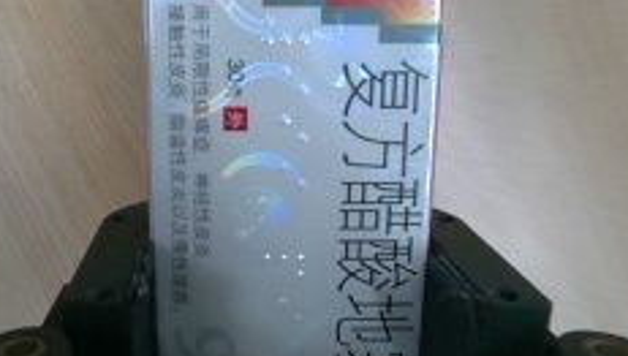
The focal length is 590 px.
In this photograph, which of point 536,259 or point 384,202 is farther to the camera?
point 536,259

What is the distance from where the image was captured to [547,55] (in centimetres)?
15.4

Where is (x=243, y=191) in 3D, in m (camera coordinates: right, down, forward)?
(-0.010, 0.002, 0.080)

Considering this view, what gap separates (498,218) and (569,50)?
0.044m

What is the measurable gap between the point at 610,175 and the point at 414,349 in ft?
0.318

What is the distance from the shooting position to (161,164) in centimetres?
7.9

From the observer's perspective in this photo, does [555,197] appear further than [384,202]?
Yes

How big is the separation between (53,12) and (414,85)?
3.80 inches

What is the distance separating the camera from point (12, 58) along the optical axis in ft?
0.441

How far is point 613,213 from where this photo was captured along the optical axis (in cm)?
15.9

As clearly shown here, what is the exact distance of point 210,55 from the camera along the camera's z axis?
0.078 metres

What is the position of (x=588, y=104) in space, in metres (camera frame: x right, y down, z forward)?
(0.066, -0.018, 0.156)

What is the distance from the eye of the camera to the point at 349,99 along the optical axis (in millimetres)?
80

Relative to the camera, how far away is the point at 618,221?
0.160 meters

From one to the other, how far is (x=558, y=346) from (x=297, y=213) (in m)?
0.035

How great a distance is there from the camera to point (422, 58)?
0.264 ft

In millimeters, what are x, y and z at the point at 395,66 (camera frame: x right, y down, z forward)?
(10, -14, 80)

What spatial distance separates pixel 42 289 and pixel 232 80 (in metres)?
0.094

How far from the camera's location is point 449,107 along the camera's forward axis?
151 mm

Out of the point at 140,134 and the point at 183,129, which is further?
the point at 140,134
